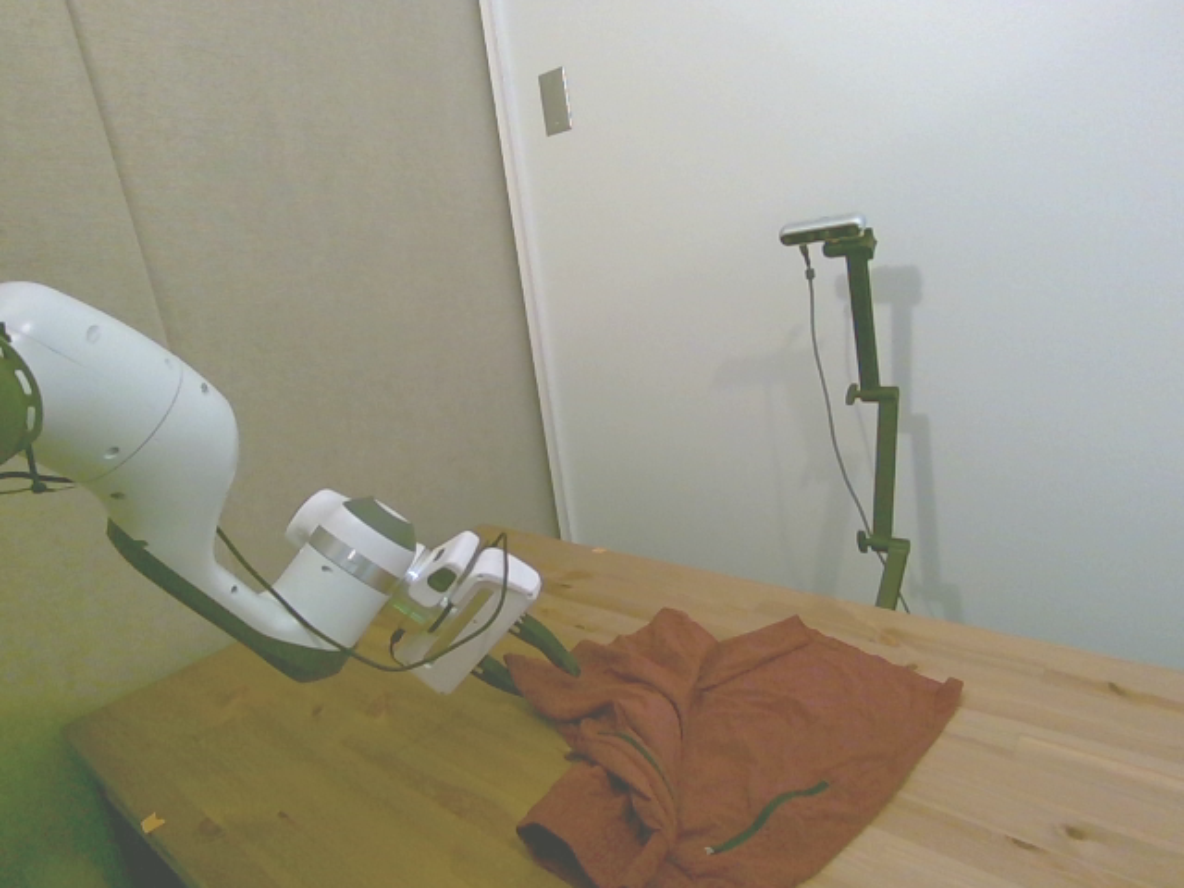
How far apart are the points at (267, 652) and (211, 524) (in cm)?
14.6
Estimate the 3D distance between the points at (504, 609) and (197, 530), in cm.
33.3
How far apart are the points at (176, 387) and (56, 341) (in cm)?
7.6
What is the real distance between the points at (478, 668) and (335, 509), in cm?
26.5
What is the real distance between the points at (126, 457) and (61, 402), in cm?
5.8
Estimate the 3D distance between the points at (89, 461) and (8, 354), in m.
0.09
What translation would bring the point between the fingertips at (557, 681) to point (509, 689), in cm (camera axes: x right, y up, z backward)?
-5.6, -0.9, 0.0
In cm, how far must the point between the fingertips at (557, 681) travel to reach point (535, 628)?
8.0
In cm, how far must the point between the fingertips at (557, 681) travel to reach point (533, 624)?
8.4
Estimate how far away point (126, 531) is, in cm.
53.4
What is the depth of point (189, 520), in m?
0.54
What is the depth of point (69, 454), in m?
0.47
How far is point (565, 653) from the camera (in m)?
0.82
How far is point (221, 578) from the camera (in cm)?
59.0
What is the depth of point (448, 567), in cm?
75.6
